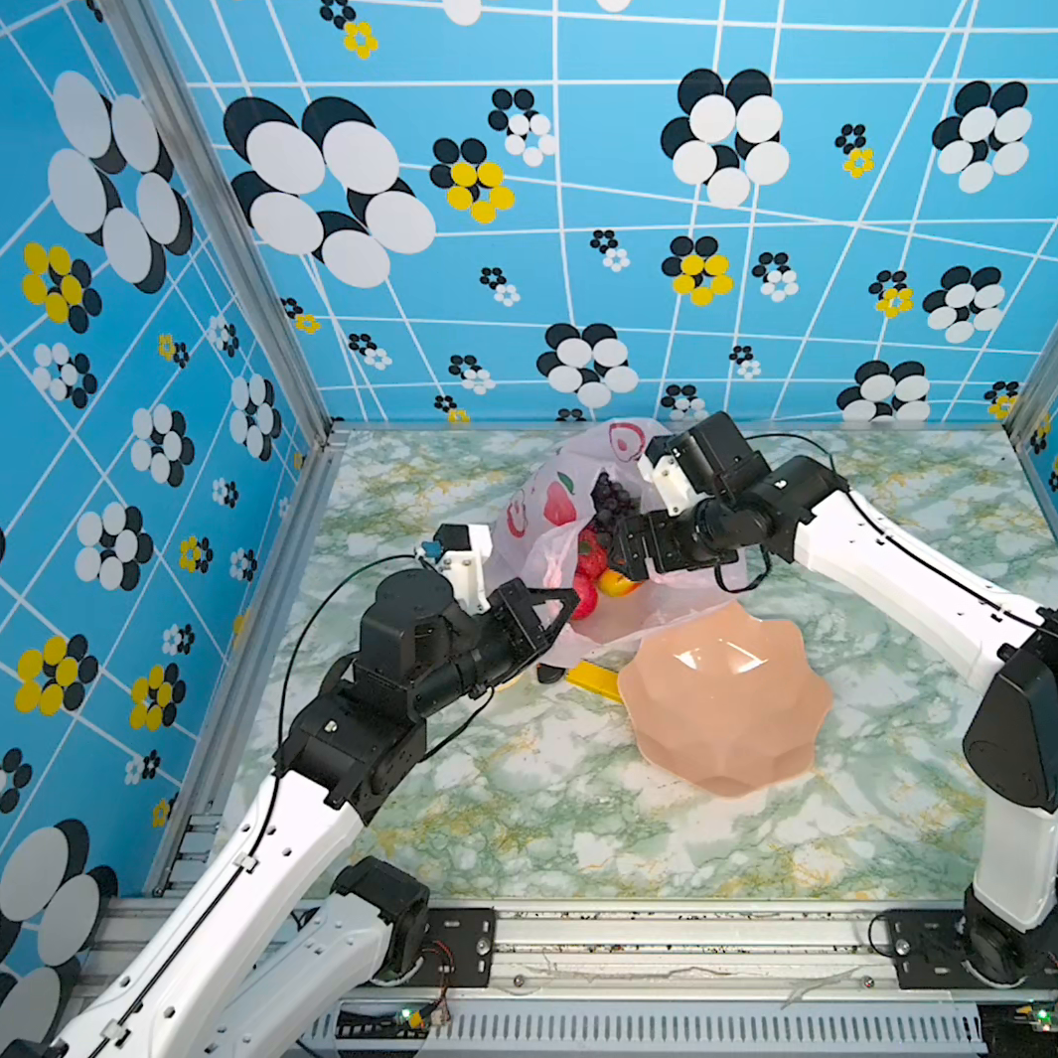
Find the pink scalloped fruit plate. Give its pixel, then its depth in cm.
(731, 700), 92.7 cm
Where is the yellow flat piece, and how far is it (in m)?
(594, 679), 0.937 m
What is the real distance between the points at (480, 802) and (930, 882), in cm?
50.8
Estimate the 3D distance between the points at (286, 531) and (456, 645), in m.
0.703
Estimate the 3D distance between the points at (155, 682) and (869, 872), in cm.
84.4
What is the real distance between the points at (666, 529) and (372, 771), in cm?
36.4
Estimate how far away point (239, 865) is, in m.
0.459
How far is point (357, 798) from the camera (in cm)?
49.7
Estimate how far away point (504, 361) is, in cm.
118.1
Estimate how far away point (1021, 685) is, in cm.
46.2
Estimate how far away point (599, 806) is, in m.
0.849
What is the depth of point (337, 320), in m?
1.110
